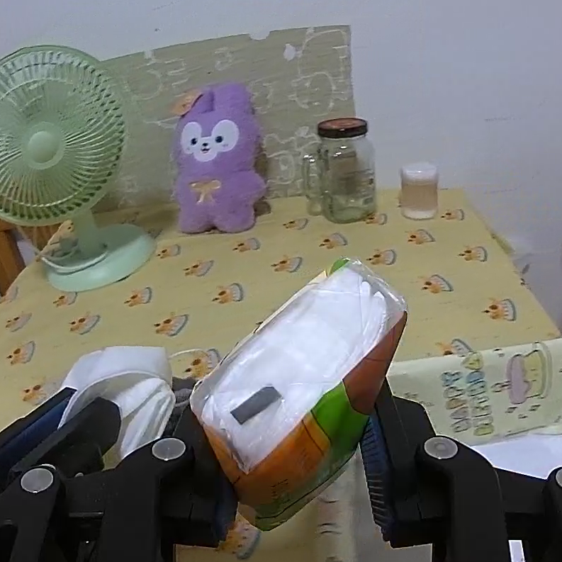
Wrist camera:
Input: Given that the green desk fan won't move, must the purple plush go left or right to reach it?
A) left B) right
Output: A
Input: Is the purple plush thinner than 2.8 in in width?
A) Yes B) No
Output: B
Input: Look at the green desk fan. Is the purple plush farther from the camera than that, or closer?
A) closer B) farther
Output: B
